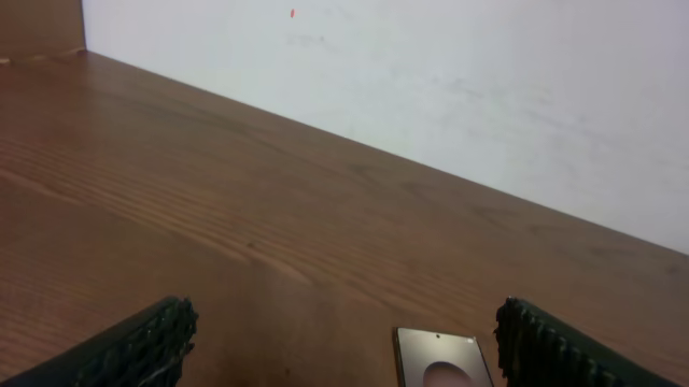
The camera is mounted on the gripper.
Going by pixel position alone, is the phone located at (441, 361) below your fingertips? Yes.
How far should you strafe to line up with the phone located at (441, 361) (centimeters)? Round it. For the phone located at (441, 361): 8 cm right.
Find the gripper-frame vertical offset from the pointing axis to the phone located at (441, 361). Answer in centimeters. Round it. It's 17 cm down.
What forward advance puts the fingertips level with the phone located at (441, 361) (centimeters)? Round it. That'd be 12 cm.
